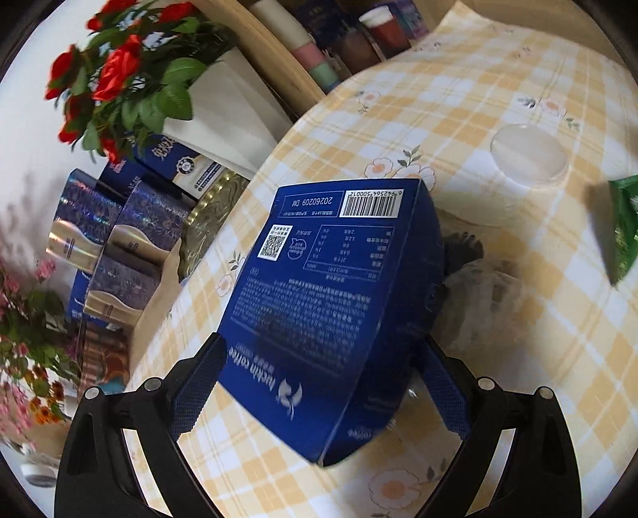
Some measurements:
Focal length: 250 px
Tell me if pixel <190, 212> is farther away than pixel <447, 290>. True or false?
true
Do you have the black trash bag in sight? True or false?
false
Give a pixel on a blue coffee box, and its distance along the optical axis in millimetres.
<335, 303>, 112 mm
